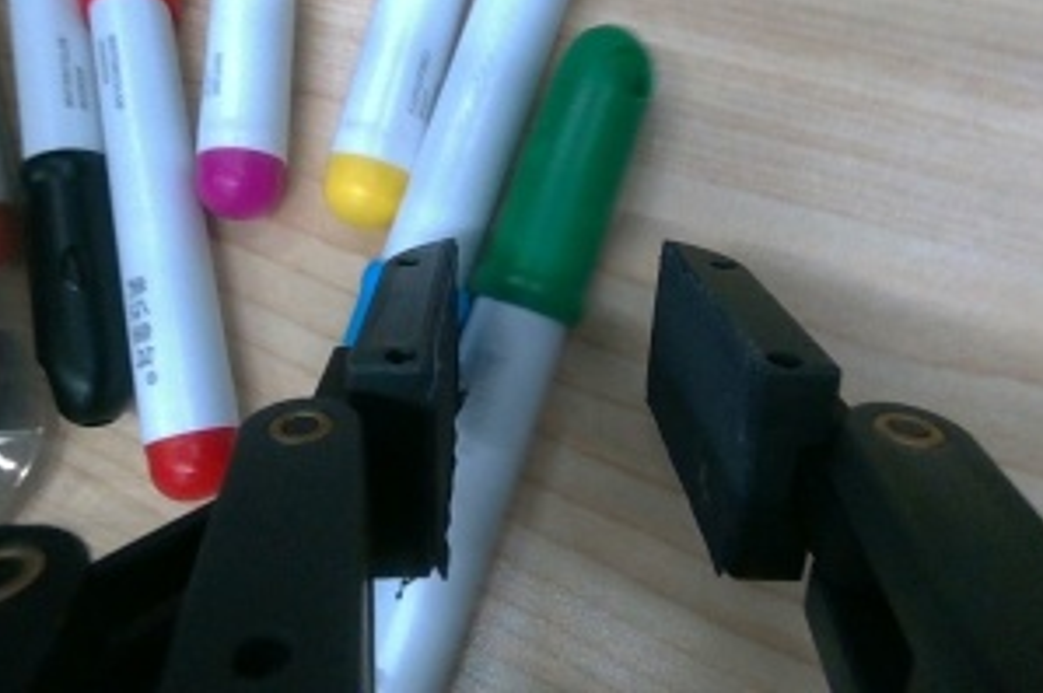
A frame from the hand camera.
What's your best estimate of how long the green-capped marker @ column 547, row 197 is (mm)? Number only.
47
How wide is the green-capped marker @ column 547, row 197 from the gripper's point of view (mm)? Number only.
16
